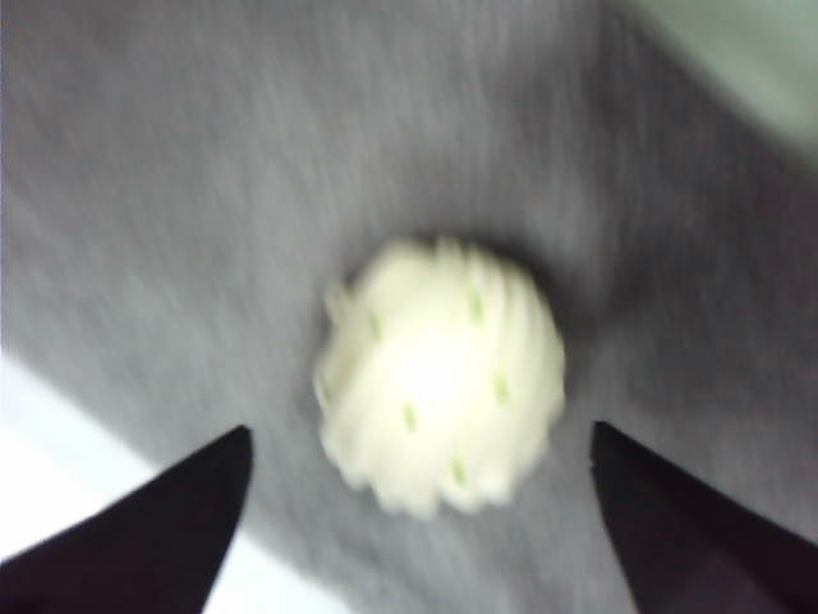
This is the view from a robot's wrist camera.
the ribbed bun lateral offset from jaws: Right 3mm
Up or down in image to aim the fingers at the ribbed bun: Up
